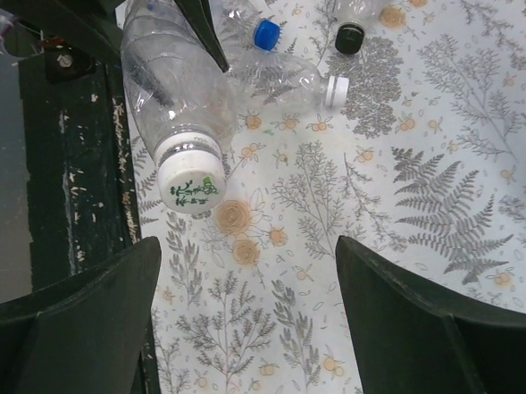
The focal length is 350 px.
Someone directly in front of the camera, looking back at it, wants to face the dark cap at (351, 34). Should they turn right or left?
left
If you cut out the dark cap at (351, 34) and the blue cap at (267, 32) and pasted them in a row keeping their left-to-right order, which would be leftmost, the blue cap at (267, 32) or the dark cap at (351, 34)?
the blue cap
